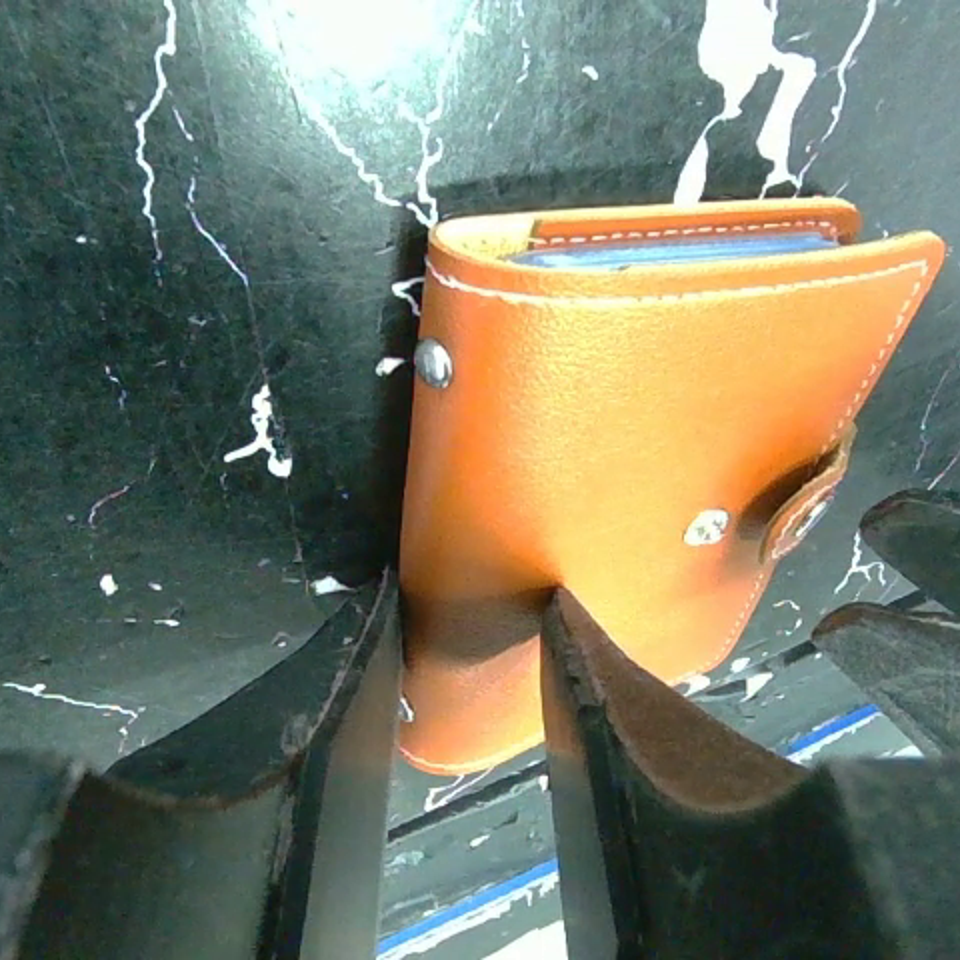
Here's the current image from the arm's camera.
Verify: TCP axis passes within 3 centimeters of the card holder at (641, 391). No
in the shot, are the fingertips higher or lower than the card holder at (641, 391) Lower
